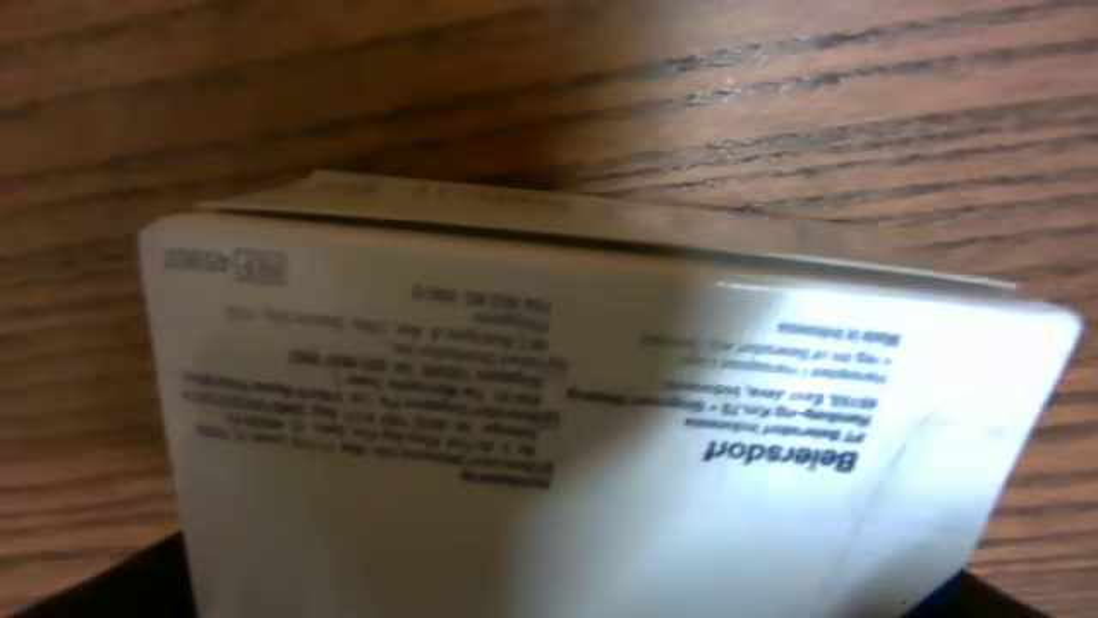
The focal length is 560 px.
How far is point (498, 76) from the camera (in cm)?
7.5
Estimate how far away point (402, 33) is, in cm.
7.4
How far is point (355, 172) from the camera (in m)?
0.08
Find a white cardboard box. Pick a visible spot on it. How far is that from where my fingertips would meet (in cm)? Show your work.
Where the fingertips would meet: at (545, 508), depth: about 9.5 cm
White cardboard box: at (584, 428), depth: about 5.4 cm
Ahead = object depth - fingertip depth = 5.4 - 9.5 = -4.1 cm
Right of the fingertips: about 0.4 cm
Down from the fingertips: about -2.2 cm
Total distance = sqrt(ahead^2 + right^2 + down^2) = sqrt((-4.1)^2 + 0.4^2 + (-2.2)^2) = 4.7 cm
